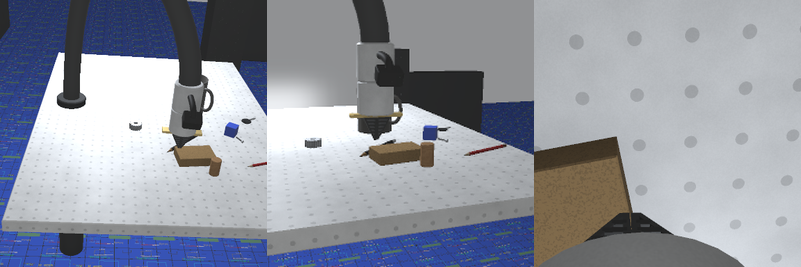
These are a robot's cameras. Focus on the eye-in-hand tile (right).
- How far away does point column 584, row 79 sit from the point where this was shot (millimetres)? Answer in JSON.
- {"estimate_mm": 153}
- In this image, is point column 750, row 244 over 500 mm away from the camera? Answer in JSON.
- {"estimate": false}
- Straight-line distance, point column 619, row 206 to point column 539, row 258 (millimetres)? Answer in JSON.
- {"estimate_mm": 49}
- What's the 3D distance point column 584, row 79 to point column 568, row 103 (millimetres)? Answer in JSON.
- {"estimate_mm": 14}
